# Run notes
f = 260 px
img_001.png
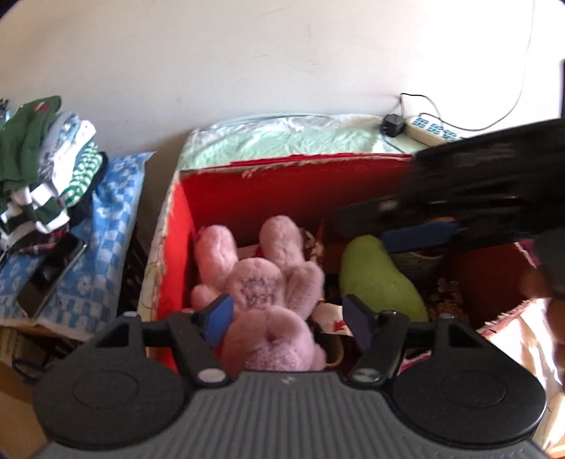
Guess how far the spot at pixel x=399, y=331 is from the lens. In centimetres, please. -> 8.4
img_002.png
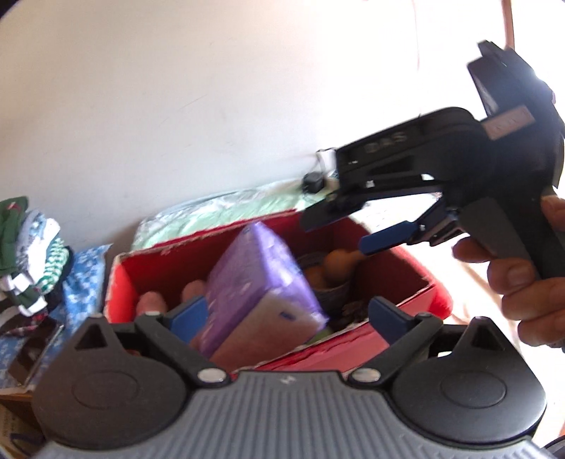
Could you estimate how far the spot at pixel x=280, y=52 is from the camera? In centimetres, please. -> 50.1
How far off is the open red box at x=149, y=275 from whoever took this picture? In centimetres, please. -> 23.0
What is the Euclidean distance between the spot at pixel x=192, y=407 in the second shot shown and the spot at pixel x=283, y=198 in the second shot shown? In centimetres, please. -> 54.1
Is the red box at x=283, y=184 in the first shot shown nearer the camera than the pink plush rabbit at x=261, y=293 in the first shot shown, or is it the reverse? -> pink plush rabbit
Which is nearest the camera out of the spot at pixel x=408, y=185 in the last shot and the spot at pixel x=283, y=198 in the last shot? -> spot at pixel x=408, y=185 in the last shot
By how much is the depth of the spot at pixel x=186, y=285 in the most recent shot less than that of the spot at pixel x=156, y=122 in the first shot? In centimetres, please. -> 25.9
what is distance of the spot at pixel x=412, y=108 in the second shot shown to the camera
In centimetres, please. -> 69.7
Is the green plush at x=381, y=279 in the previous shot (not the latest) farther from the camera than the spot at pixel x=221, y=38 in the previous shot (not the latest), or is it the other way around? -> spot at pixel x=221, y=38 in the previous shot (not the latest)
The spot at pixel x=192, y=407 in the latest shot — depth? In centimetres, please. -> 4.6
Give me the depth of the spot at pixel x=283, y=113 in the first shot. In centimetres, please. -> 55.8
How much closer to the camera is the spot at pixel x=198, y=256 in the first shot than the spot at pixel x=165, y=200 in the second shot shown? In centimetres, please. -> 36.2
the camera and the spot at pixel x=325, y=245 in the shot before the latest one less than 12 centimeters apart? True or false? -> False.
